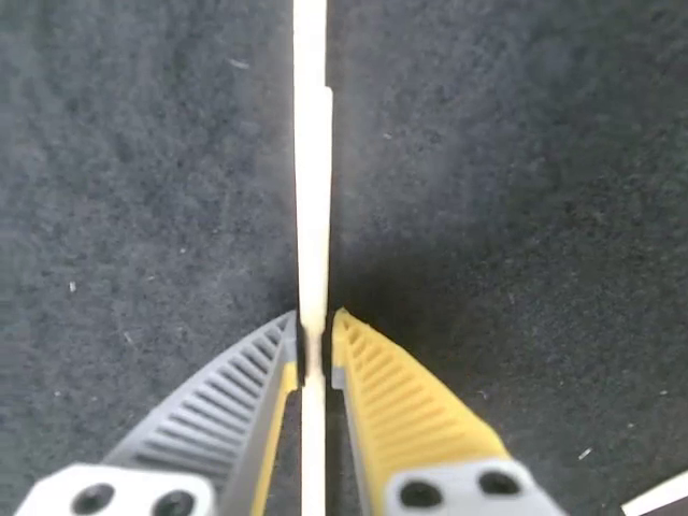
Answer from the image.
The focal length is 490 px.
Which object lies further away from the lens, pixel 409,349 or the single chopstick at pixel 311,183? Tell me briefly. Looks like pixel 409,349.
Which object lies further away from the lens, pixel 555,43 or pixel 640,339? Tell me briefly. Looks like pixel 640,339.
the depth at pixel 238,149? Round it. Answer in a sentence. That's 11 cm.
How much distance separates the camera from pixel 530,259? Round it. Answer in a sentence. It's 12 cm away.
